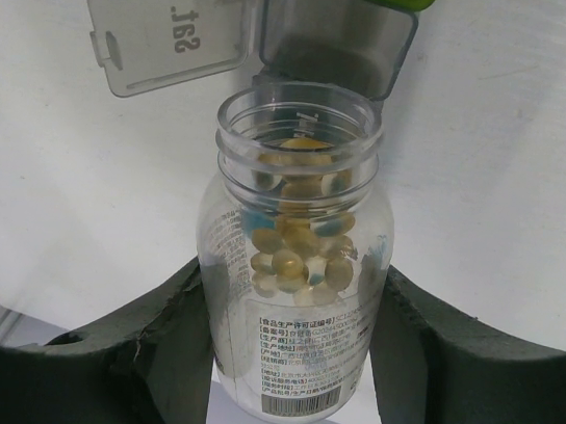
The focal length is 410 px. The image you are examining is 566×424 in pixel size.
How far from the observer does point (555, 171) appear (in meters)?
0.14

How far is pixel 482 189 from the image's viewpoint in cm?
15.6

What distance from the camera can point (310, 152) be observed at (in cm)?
8.5

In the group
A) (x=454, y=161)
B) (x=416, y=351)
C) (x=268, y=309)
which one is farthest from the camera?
(x=454, y=161)

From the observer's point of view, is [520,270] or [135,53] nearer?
[135,53]

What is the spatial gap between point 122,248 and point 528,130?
0.29 metres

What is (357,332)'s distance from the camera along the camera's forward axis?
10.9 cm

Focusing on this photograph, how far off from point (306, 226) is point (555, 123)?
0.303 feet

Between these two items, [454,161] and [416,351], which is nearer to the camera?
[416,351]

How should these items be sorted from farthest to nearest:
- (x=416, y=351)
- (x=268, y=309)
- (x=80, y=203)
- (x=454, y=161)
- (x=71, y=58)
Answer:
1. (x=80, y=203)
2. (x=71, y=58)
3. (x=454, y=161)
4. (x=268, y=309)
5. (x=416, y=351)

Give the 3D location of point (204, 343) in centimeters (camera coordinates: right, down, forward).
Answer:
(-2.2, 3.7, 11.6)

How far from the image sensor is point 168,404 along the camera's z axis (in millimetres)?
86

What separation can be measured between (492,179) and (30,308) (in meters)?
0.71

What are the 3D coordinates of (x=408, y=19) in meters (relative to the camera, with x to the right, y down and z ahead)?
(0.029, -0.045, 0.094)

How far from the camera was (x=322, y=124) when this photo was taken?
10.3 cm

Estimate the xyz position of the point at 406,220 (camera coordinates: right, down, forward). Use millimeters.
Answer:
(57, 4, 186)

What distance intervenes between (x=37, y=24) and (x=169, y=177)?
8.8 cm

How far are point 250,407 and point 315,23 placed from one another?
0.11 m

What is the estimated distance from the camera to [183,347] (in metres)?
0.10

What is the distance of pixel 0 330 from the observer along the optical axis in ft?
2.41

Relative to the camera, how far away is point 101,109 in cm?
19.0

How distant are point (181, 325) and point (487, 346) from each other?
0.06m

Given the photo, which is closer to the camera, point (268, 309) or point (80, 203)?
point (268, 309)
